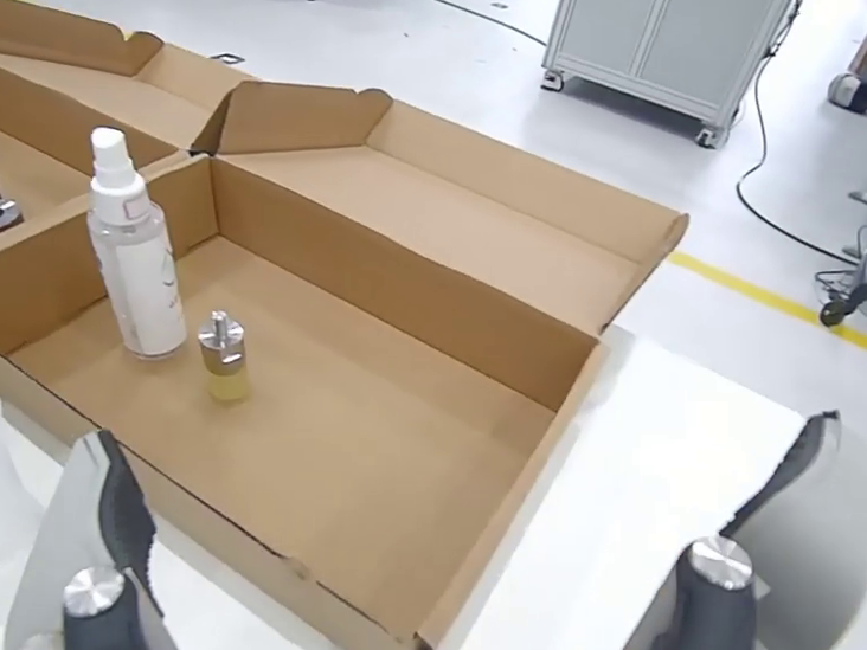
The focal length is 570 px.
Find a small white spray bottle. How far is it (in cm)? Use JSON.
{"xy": [128, 229], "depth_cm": 29.5}
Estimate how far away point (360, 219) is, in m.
0.39
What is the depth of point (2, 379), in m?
0.30
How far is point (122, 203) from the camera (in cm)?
28.8
